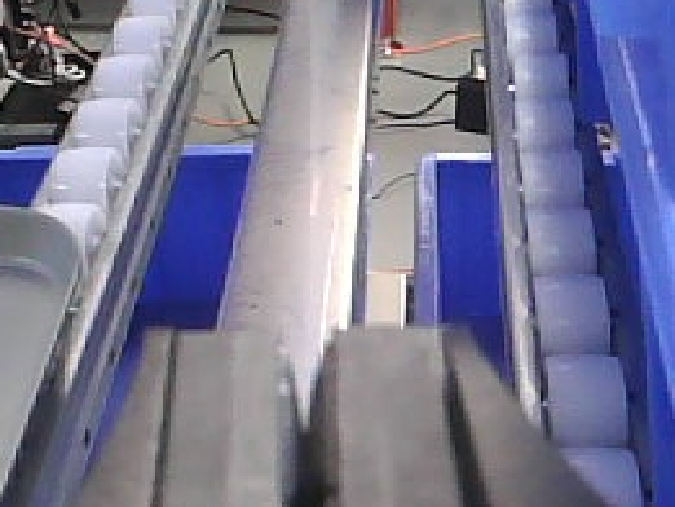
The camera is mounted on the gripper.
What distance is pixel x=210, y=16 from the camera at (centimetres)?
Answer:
Looks like 65.2 centimetres.
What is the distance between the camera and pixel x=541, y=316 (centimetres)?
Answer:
Approximately 40.6 centimetres.
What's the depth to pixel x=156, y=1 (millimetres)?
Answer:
650 millimetres or so.
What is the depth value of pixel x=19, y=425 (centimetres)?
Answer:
I'd estimate 35.5 centimetres.
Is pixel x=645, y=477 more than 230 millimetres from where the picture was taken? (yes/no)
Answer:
yes
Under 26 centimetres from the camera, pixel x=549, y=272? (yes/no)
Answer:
no
